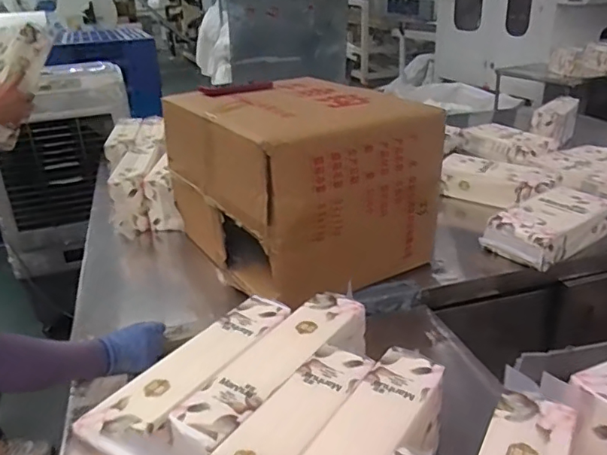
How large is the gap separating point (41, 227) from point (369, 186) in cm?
162.2

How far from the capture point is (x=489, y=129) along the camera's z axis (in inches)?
73.26

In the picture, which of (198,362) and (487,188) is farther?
(487,188)

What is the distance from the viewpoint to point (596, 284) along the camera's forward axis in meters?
1.235

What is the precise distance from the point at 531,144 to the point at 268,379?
1.358m

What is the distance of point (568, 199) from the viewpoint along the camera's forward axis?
4.223 ft

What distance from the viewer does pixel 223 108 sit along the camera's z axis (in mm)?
1041

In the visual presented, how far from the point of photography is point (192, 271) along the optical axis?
1385mm

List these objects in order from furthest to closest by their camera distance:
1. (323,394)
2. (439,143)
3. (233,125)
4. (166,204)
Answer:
1. (166,204)
2. (439,143)
3. (233,125)
4. (323,394)

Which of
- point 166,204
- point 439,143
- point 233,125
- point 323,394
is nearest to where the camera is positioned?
point 323,394

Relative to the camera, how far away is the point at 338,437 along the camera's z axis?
605mm

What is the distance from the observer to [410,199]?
1.071 m

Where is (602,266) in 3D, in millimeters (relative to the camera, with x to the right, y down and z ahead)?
(720, 94, 1243)

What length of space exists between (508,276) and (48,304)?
1863mm

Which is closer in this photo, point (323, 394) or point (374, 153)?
point (323, 394)

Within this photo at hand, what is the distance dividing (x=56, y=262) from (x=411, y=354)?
6.017 feet

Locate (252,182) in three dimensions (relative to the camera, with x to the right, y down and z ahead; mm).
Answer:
(-91, -80, 921)

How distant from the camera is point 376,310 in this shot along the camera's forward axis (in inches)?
42.58

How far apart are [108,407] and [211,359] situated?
0.471 feet

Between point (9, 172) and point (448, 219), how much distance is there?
1642mm

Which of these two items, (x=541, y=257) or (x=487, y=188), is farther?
(x=487, y=188)

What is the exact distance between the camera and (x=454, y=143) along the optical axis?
191.3cm

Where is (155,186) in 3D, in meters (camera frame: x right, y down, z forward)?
(-0.379, -0.104, 1.329)
